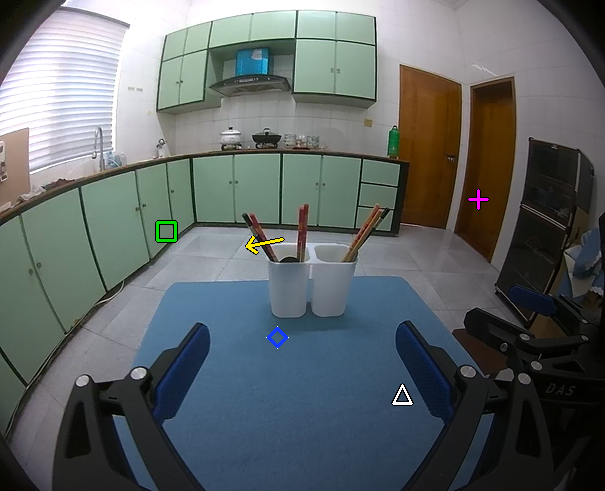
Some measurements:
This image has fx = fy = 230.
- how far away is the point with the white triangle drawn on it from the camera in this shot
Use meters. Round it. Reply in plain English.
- The z-distance from the camera to the point with the white triangle drawn on it is 0.3 metres.
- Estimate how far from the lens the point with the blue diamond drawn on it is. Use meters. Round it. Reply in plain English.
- The distance from the camera to the point with the blue diamond drawn on it is 0.4 metres.
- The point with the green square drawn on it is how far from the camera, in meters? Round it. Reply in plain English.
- Measured from the camera, the point with the green square drawn on it is 1.8 metres away.
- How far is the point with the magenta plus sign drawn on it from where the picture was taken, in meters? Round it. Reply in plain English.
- The z-distance from the camera to the point with the magenta plus sign drawn on it is 2.2 metres.
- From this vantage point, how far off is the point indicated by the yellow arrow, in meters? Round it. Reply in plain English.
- From the viewpoint of this photo, the point indicated by the yellow arrow is 1.9 metres away.
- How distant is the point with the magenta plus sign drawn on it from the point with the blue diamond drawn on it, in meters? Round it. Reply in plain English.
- A string stretched from the point with the blue diamond drawn on it to the point with the magenta plus sign drawn on it would measure 2.9 metres.
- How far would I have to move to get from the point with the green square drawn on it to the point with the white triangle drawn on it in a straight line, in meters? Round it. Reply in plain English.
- distance from the point with the green square drawn on it to the point with the white triangle drawn on it is roughly 2.0 metres
